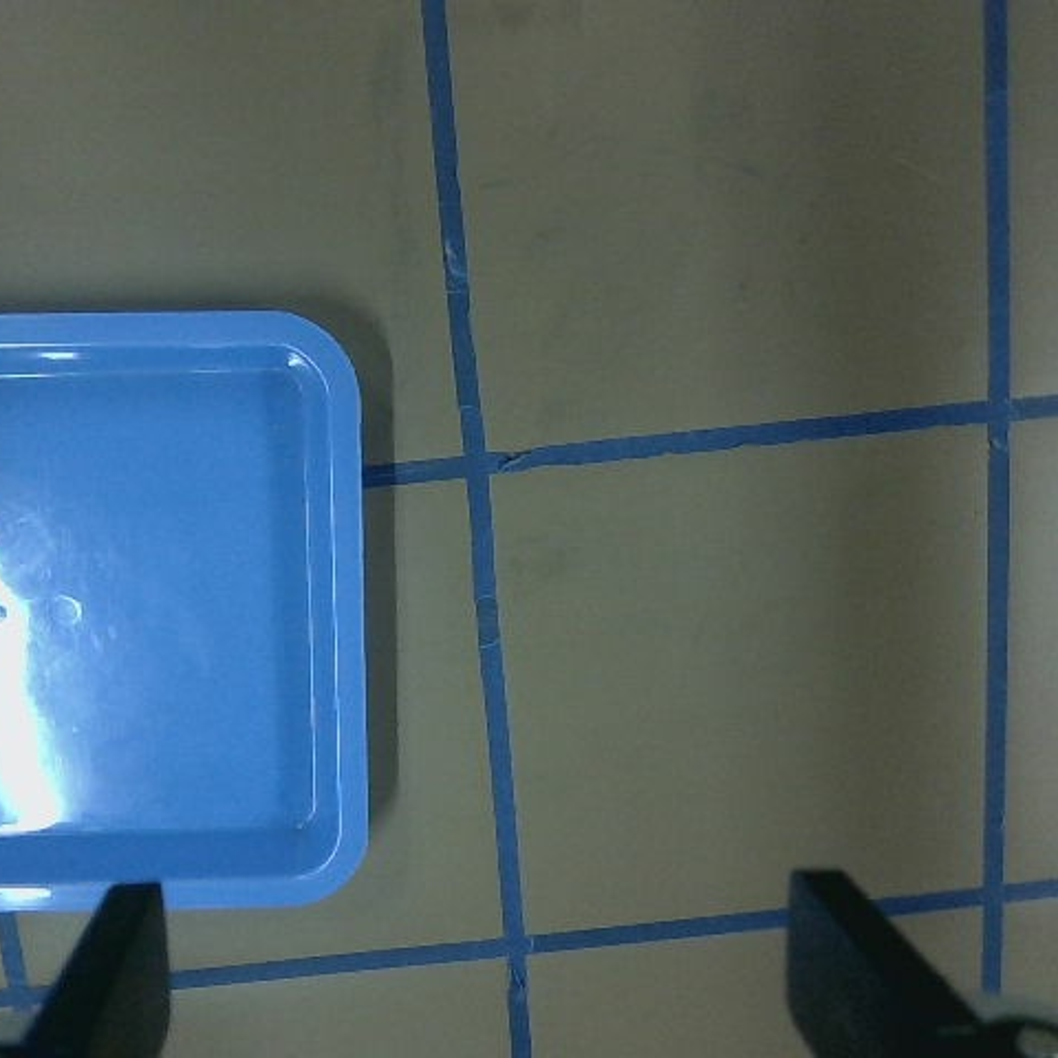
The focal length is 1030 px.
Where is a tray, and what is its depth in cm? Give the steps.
Location: (25, 567)
Edges: (17, 315), (26, 906)
Size in the image = √((26 - 17)² + (906 - 315)²) = 591 px
Physical size ≈ 26.3 cm
Depth = focal length × physical size / size in the image = 1030 × 26.3 / 591 = 45.8 cm
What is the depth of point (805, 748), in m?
0.49
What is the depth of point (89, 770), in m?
0.48
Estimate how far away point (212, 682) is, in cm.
47.9
